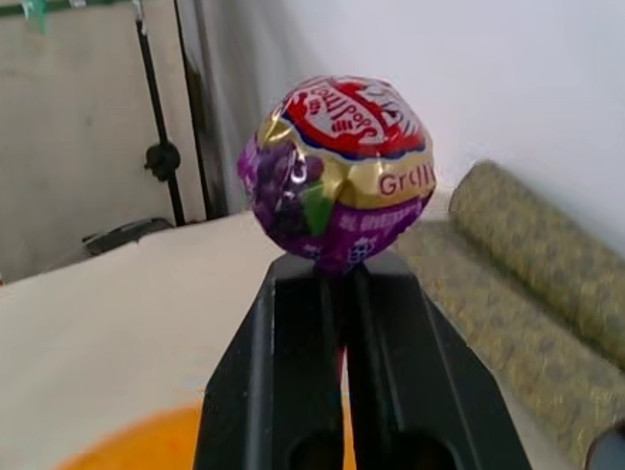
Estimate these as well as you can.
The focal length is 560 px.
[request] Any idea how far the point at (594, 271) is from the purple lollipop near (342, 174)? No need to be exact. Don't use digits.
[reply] Four hundred forty-nine millimetres
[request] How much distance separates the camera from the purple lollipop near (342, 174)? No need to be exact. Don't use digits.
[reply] Seventy millimetres
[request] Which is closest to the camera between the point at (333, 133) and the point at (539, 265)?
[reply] The point at (333, 133)
